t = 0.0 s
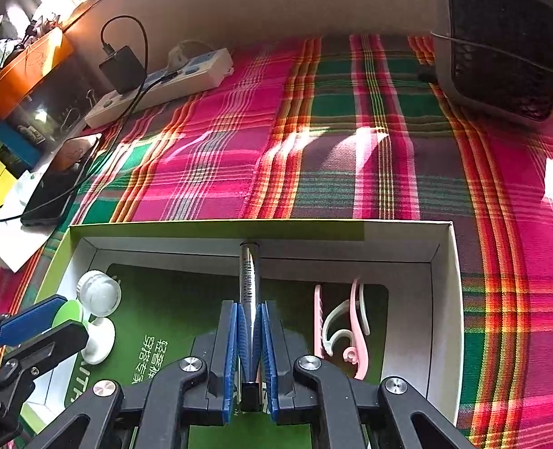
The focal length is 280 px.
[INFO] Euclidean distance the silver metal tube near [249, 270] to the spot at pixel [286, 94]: 191 mm
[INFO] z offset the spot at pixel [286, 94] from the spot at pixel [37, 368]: 164 mm
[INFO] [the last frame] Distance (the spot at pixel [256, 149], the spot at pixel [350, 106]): 89 mm
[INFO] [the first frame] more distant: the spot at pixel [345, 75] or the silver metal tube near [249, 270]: the spot at pixel [345, 75]
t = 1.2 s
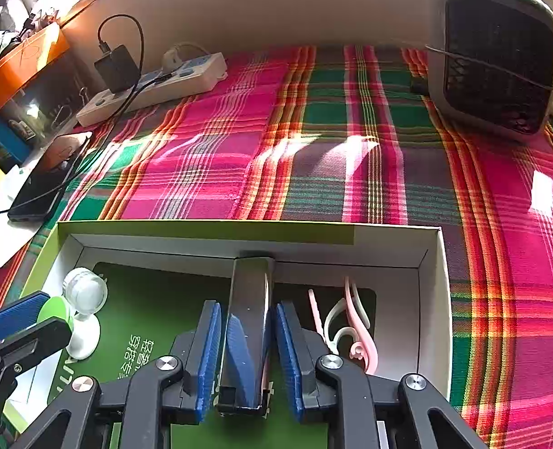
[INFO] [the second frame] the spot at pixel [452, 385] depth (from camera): 95 mm
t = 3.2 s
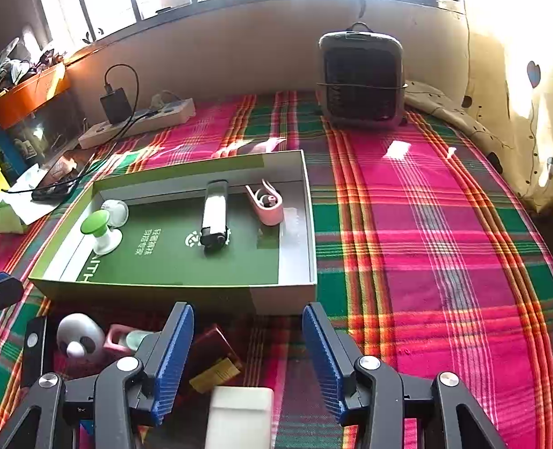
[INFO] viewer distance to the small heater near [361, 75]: 312 mm
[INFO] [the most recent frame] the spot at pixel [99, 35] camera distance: 464 mm
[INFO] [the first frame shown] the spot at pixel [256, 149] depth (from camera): 209 mm
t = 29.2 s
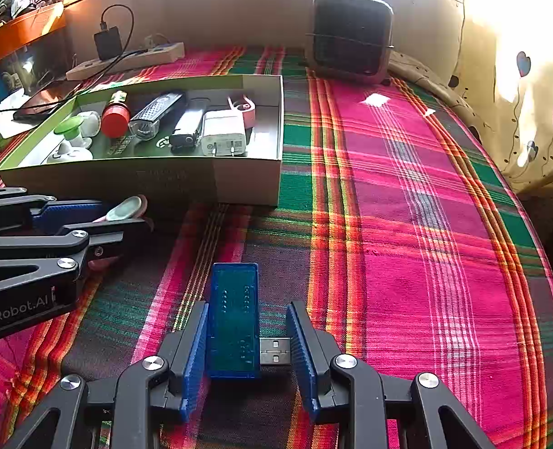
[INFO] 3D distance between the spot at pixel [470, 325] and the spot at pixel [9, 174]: 348 mm
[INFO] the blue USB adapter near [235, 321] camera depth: 113 mm
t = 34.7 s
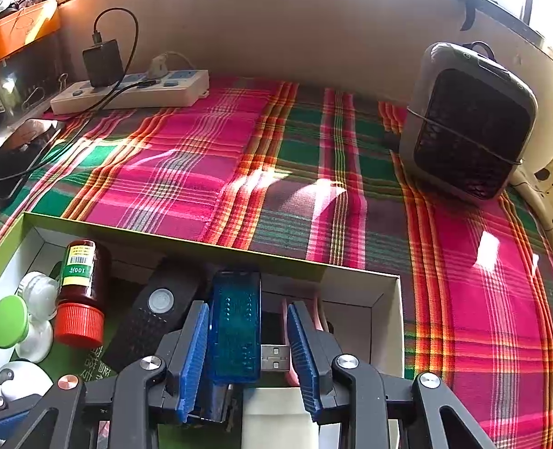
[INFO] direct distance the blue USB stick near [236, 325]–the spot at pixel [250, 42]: 391 mm
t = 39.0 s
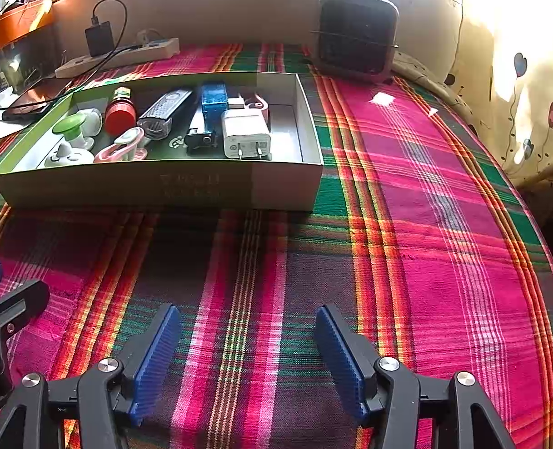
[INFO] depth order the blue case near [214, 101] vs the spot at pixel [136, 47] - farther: the spot at pixel [136, 47]
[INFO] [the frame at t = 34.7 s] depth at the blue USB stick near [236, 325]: 114 mm
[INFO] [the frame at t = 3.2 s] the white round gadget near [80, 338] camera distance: 146 mm
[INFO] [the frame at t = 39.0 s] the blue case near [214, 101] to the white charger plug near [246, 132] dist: 50 mm
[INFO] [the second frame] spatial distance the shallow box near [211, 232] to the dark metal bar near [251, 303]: 40 mm
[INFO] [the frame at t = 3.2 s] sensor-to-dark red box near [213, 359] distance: 129 mm
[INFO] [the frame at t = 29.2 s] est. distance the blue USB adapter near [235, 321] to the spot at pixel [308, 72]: 383 mm
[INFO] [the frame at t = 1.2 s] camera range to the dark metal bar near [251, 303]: 127 mm
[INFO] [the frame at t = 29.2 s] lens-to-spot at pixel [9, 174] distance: 149 mm
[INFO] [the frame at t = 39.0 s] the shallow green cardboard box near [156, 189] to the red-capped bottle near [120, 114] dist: 104 mm
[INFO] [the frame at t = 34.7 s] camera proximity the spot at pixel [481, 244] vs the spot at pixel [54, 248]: the spot at pixel [54, 248]
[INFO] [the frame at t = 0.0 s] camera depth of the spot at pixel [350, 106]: 215 mm
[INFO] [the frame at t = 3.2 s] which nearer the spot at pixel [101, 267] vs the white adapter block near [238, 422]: the white adapter block near [238, 422]
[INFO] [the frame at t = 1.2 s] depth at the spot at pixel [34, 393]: 115 mm
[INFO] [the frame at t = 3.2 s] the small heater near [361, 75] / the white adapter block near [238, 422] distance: 374 mm
